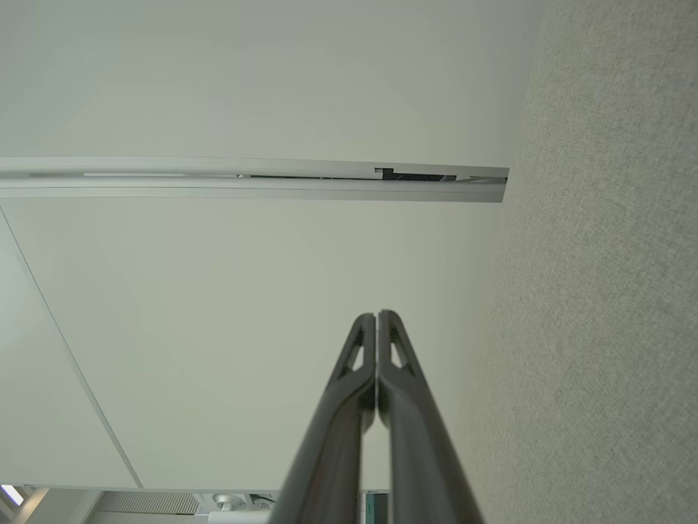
Looking through the camera, point (85, 349) is about 77.2 centimetres away.
Point (515, 412) sits 30.6 centimetres from the camera.
In the depth comparison of point (570, 364) and point (225, 52), the closer one is point (570, 364).
Of point (284, 191) and point (184, 369), the lower depth value goes to point (284, 191).
Measured from the camera, point (542, 442) is 25.7 centimetres away.
The Euclidean distance from point (515, 412) to point (570, 364) measures 10.7 centimetres.
